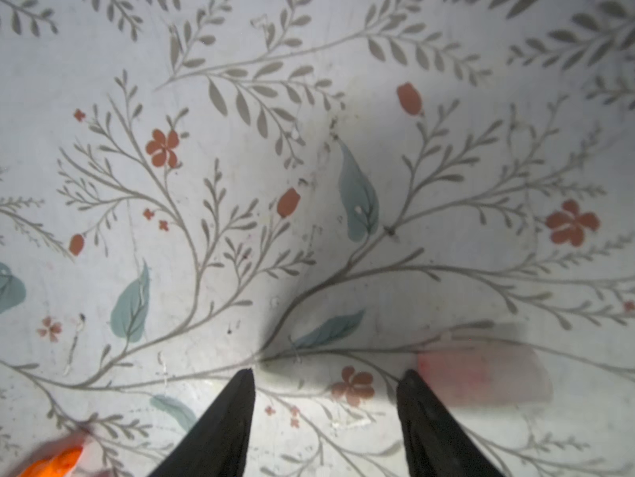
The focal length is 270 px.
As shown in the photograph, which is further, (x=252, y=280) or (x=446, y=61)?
(x=252, y=280)

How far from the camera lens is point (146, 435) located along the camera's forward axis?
11.7 centimetres

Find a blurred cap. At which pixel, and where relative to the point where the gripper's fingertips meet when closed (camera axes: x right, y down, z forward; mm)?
(484, 372), offset (57, -4, -1)

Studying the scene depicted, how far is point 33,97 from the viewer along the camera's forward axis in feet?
0.324

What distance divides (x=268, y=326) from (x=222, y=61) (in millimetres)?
88

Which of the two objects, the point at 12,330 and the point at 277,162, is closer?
the point at 277,162

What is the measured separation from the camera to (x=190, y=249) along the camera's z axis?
0.331 feet

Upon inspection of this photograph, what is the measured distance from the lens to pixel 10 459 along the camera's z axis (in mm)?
129

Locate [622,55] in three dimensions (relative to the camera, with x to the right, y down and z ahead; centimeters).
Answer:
(8.9, -5.0, 7.3)

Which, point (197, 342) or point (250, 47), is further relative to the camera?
point (197, 342)

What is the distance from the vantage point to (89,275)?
10.8cm

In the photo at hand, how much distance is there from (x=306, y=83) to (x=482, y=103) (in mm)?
55

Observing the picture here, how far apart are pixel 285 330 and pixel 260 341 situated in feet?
0.034

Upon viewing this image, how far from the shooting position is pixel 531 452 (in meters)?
0.097

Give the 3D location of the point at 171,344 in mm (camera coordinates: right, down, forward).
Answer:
(-58, 39, 109)

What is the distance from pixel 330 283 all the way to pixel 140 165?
79mm

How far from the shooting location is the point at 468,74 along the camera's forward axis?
0.260 feet

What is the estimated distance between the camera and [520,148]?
81 mm
